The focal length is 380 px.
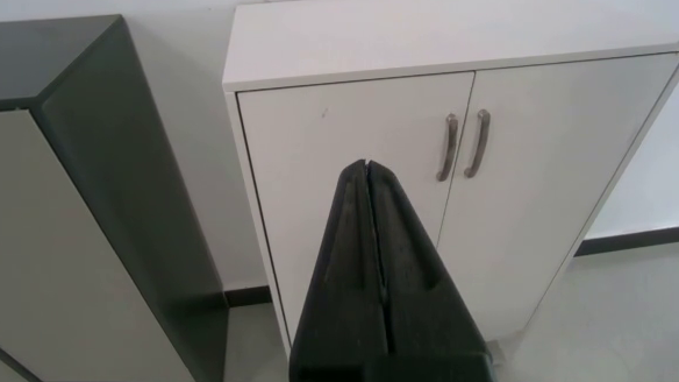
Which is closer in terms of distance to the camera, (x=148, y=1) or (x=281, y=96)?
(x=281, y=96)

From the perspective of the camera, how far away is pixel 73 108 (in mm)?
436

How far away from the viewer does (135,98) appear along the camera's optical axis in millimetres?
599

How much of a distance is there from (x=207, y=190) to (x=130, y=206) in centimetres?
29.2

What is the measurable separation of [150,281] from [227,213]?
0.32m

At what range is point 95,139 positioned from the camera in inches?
18.63

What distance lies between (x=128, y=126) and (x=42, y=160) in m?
0.16

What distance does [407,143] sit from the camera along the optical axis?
49.7cm

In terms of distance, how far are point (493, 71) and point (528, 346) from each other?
834mm

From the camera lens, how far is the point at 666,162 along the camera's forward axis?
3.488 feet

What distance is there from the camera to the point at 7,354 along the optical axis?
0.63m

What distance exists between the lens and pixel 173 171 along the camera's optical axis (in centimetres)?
74.2

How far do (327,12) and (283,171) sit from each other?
0.27m

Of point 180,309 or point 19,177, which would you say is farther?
point 180,309

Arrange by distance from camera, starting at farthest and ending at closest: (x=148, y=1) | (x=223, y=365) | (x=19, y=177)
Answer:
(x=223, y=365) → (x=148, y=1) → (x=19, y=177)

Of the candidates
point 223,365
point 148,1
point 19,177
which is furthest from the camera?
point 223,365

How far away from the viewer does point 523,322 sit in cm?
96.9

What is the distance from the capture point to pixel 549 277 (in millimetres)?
829

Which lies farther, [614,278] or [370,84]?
[614,278]

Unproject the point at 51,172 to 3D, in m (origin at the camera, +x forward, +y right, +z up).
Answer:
(0.431, -0.330, 0.021)

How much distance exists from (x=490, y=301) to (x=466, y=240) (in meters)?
0.26

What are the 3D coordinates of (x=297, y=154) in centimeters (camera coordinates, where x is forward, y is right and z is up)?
(47.8, -5.3, 4.6)

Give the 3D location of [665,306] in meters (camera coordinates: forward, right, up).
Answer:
(1.133, 0.969, -0.344)
